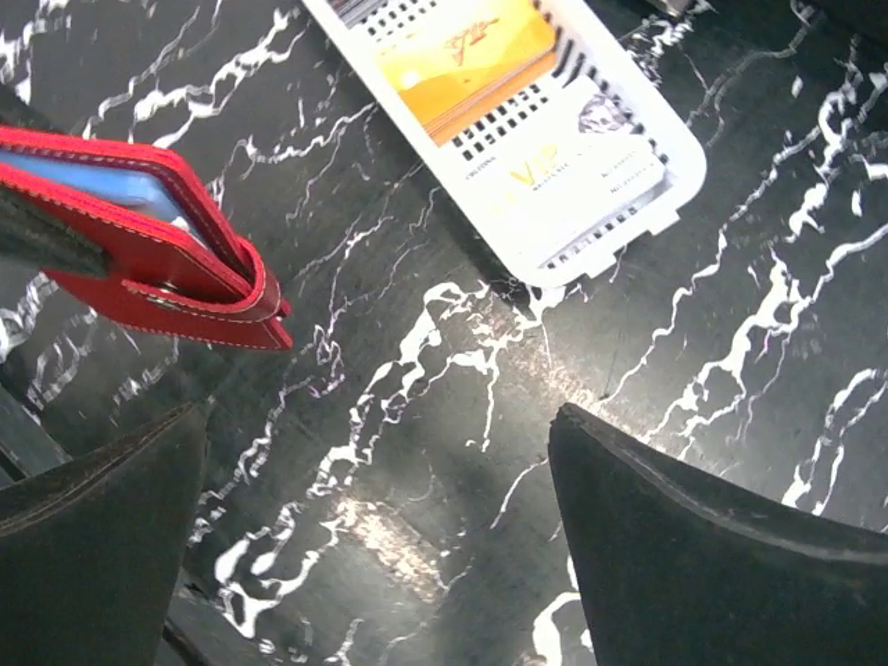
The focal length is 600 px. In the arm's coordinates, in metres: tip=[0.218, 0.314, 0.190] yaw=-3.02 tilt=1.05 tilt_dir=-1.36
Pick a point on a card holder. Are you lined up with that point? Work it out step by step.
Card holder: at (189, 287)
Spot straight below the gripper: (429, 430)
Gap right in the image ~ -0.047 m
Gap up in the image ~ 0.033 m
Image right, in the arm's axes = (cos(yaw), sin(yaw)) = (cos(-3.02), sin(-3.02)) = (-0.993, -0.121)
Image up, in the arm's axes = (-sin(yaw), cos(yaw)) = (0.121, -0.993)
Move = gap right * image right + gap up * image up = -0.047 * (-0.993, -0.121) + 0.033 * (0.121, -0.993) = (0.051, -0.027) m
Target = tip + move = (0.218, 0.314) + (0.051, -0.027) = (0.269, 0.287) m
Length of the move = sqrt(0.051**2 + (-0.027)**2) = 0.058 m
Lined up (within 0.02 m)? 0.058 >= 0.02, so no
